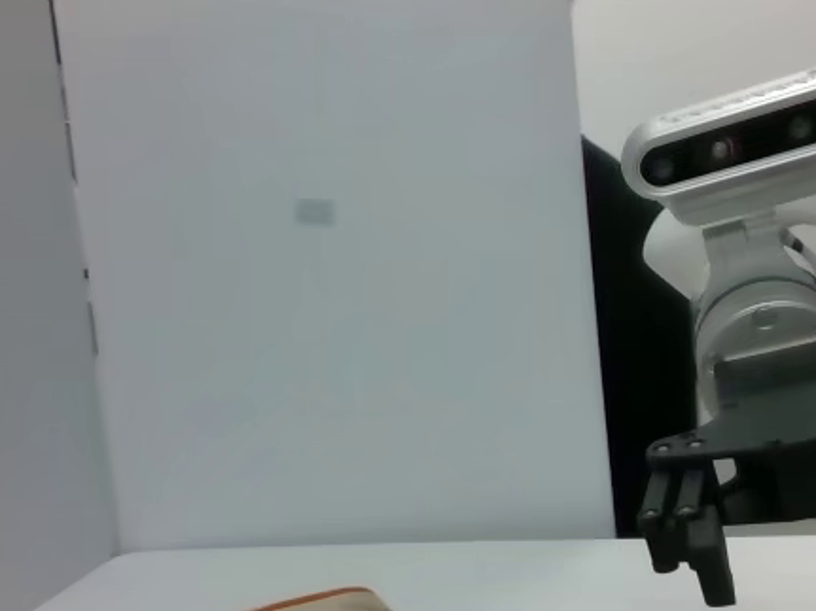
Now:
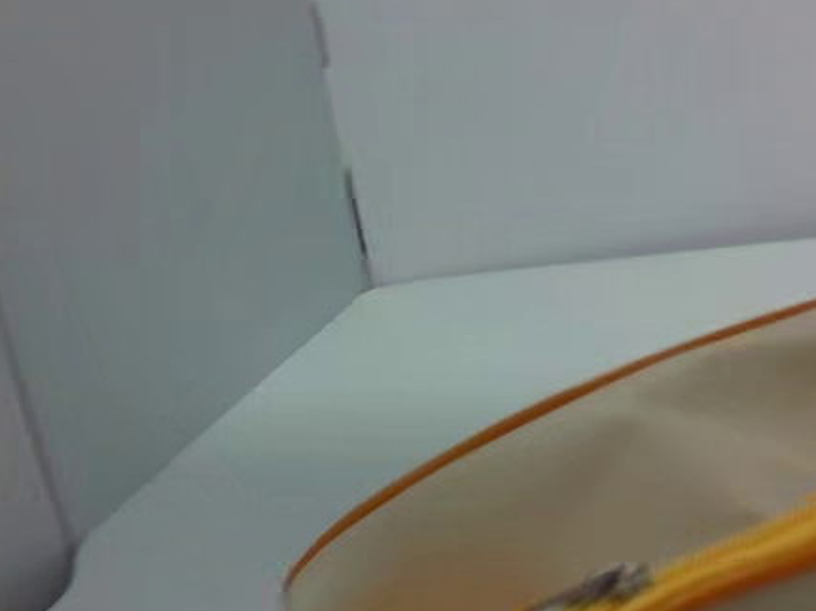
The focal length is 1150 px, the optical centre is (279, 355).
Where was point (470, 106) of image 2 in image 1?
[217, 401]
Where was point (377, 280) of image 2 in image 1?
[126, 547]
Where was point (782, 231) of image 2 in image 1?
[465, 533]
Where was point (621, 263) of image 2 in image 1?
[334, 549]
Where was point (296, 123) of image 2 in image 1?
[62, 401]
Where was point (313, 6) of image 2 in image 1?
[90, 302]
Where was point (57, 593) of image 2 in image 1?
out of view
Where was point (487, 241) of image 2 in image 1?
[225, 519]
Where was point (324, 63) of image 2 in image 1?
[96, 351]
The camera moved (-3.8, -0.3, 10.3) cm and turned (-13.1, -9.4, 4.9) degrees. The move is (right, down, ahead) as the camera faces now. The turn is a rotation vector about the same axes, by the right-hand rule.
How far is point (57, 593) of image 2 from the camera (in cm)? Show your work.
Same point in image 1: out of view, so can't triangulate
Depth ≈ 55.2 cm
